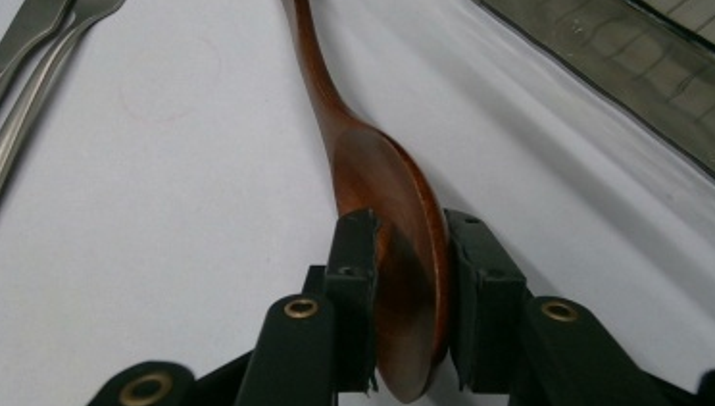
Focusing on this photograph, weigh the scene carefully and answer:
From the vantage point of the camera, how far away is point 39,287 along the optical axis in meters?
0.128

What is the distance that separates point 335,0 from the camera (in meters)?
0.156

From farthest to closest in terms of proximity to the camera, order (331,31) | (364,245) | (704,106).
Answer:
(331,31), (704,106), (364,245)

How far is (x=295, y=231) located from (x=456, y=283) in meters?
0.058

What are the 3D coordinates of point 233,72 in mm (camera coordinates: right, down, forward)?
(-44, -46, 150)

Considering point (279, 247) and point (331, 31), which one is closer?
point (279, 247)

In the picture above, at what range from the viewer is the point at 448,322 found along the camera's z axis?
76 millimetres

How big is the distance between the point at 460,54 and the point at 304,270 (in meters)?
0.086

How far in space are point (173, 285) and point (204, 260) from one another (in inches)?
0.44

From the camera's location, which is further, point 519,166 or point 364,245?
point 519,166

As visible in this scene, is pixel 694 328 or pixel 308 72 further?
pixel 308 72

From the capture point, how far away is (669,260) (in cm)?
10.4

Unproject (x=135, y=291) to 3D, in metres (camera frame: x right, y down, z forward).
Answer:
(-0.065, 0.026, 0.122)

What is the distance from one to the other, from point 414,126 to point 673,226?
0.075 meters

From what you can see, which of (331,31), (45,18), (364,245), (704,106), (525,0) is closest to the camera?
(364,245)

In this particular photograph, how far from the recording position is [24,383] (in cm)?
11.6

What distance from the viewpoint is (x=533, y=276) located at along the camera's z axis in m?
0.107

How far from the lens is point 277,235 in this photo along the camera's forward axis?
0.401 feet

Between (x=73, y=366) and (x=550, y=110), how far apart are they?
0.511 feet

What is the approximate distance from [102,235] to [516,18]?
0.487ft

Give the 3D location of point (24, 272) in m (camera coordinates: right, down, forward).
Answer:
(-0.104, 0.022, 0.131)

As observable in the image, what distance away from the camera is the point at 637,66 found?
4.36 inches

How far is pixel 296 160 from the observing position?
0.131m
